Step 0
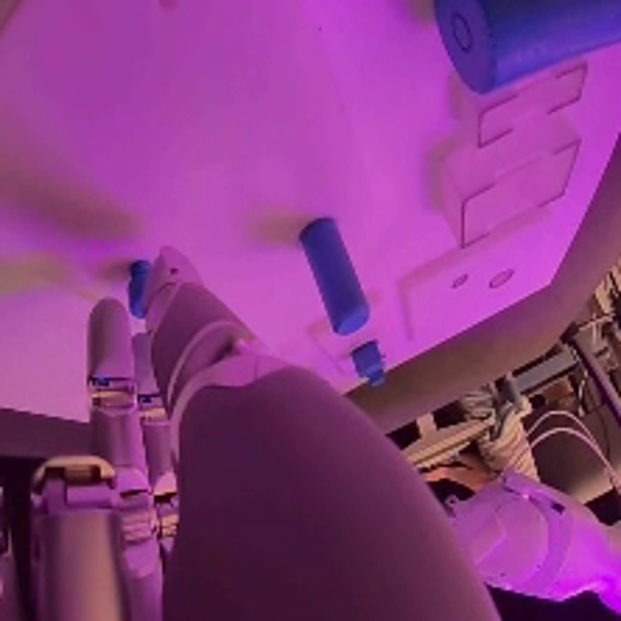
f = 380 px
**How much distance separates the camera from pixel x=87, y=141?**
10.2 centimetres.

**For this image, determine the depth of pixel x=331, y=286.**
14.9 centimetres.

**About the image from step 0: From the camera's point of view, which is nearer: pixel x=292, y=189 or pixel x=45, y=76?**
Pixel x=45, y=76.

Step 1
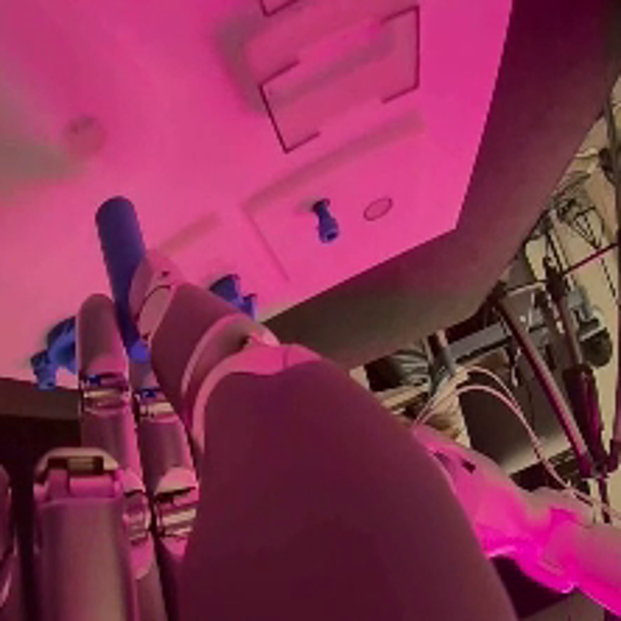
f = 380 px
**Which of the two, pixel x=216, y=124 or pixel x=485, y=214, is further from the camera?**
Pixel x=485, y=214.

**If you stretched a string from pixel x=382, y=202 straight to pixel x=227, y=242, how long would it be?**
11.2 centimetres.

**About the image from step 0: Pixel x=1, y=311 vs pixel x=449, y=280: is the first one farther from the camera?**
No.

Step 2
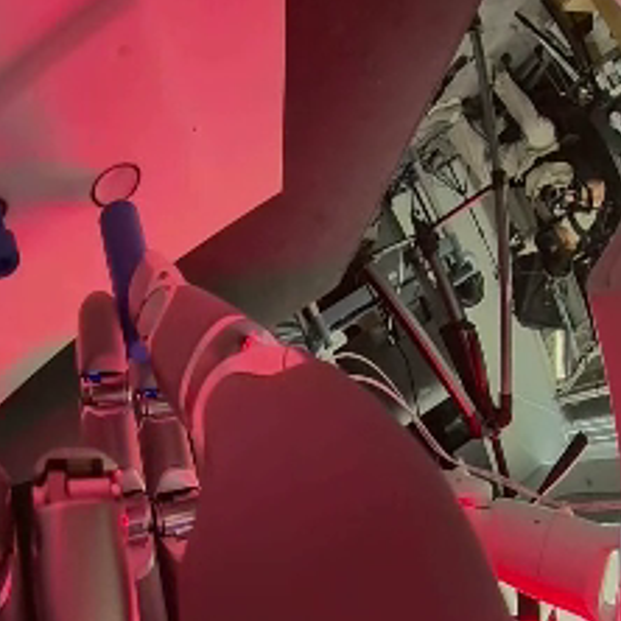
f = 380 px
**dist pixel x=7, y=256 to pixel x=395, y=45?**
20.5 centimetres.

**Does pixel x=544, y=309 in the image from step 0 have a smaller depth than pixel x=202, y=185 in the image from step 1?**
No.

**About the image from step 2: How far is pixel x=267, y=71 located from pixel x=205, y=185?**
6.2 centimetres.

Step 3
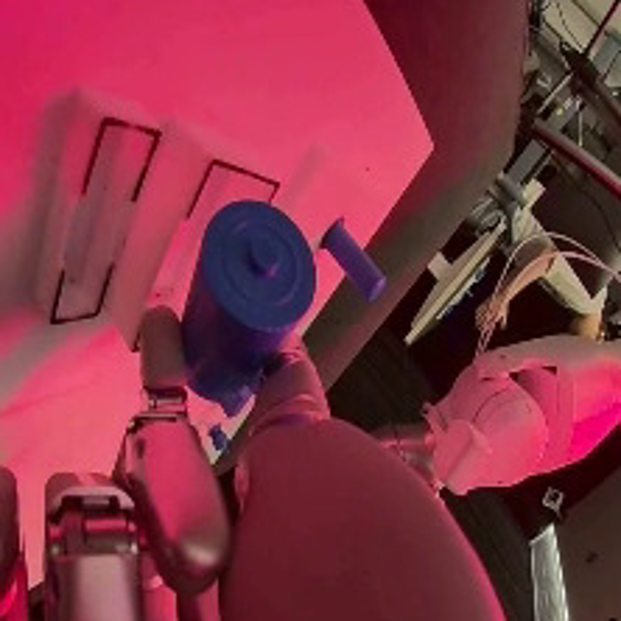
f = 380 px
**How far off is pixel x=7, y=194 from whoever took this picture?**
7.7 centimetres.

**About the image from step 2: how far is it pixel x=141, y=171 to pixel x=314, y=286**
44.6 centimetres.

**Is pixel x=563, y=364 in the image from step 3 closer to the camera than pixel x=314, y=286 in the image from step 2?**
Yes.

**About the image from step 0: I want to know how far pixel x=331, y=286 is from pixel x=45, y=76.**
11.1 centimetres.

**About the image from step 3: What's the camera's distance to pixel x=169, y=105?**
10.6 centimetres.

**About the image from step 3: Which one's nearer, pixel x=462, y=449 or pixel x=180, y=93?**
Pixel x=180, y=93.

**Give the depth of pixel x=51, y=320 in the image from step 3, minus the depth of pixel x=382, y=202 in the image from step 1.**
-17.5 centimetres.

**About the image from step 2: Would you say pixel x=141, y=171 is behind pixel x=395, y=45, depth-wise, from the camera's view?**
No.

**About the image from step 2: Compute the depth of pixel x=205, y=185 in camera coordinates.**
19.9 centimetres.

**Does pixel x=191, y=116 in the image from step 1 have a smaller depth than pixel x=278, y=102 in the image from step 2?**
Yes.

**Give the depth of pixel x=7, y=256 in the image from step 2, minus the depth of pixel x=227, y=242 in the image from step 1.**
-14.3 centimetres.

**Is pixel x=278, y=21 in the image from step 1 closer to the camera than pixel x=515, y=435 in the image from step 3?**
Yes.

